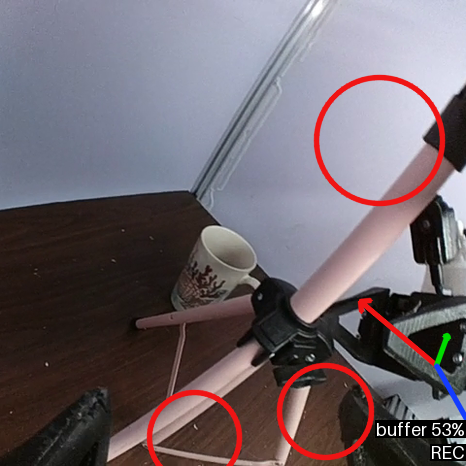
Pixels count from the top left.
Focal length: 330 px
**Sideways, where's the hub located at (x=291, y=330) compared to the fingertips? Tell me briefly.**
It comes to 3.4 centimeters right.

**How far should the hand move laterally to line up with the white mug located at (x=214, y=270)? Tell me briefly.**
Looks like 1.8 centimeters left.

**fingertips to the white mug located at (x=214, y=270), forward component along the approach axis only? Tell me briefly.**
The white mug located at (x=214, y=270): 32.9 centimeters.

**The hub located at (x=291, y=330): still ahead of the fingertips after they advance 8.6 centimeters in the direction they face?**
No.

